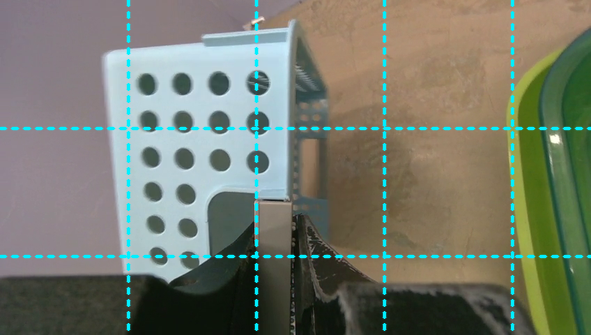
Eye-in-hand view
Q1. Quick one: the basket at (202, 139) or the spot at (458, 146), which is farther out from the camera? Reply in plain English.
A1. When the spot at (458, 146) and the basket at (202, 139) are compared by camera distance, the farther is the spot at (458, 146).

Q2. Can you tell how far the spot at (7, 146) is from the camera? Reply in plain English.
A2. The spot at (7, 146) appears at a camera distance of 33.2 centimeters.

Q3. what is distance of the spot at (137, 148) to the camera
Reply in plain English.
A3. The camera sees the spot at (137, 148) at a depth of 12.3 centimeters.

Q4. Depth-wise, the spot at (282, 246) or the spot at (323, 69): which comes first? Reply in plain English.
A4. Of the spot at (282, 246) and the spot at (323, 69), the lower depth value goes to the spot at (282, 246).

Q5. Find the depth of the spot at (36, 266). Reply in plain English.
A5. From the lens, the spot at (36, 266) is about 33.9 centimeters away.

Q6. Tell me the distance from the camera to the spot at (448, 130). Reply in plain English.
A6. Looking through the camera, the spot at (448, 130) is about 35.2 centimeters away.

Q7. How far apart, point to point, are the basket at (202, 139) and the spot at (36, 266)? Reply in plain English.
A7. distance from the basket at (202, 139) to the spot at (36, 266) is roughly 36.4 centimeters

